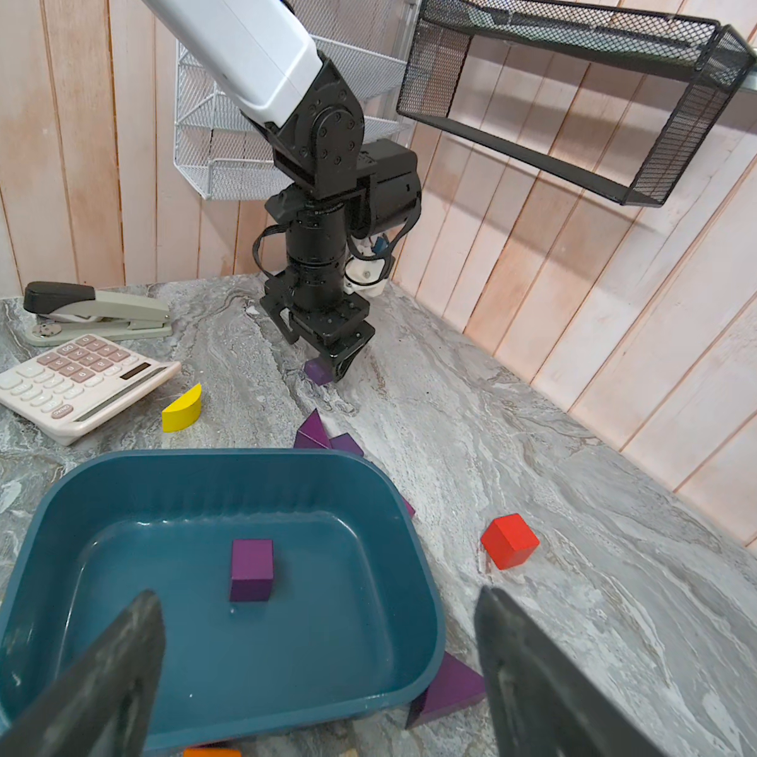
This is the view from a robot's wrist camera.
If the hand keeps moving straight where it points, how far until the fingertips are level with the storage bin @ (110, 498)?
about 17.6 centimetres

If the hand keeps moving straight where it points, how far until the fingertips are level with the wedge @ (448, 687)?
about 9.4 centimetres

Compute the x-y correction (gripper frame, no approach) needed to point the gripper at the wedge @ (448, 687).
right: 7.8 centimetres; down: 19.8 centimetres

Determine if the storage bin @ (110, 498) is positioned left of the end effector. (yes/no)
yes

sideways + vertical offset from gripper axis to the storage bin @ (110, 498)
left: 15.9 centimetres; down: 12.8 centimetres

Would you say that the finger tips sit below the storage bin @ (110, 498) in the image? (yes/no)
yes

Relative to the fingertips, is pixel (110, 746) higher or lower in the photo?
lower

